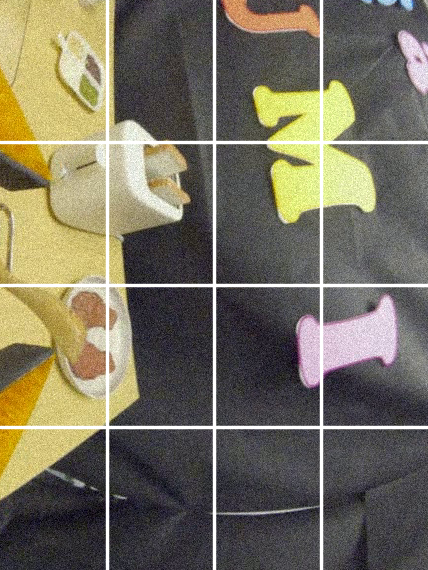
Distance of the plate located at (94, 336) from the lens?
45.4 cm.
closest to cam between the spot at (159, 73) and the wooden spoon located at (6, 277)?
The wooden spoon located at (6, 277).
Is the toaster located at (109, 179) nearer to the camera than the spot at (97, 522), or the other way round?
The toaster located at (109, 179).
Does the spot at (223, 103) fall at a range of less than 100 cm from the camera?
Yes.
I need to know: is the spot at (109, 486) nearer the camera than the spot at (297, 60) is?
No.
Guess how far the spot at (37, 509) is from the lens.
59.7 cm.
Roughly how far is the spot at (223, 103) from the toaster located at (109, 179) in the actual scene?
46.7 cm.
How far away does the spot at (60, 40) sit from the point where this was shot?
37.3 cm.
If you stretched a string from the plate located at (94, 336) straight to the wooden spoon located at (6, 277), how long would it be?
28.0 cm.
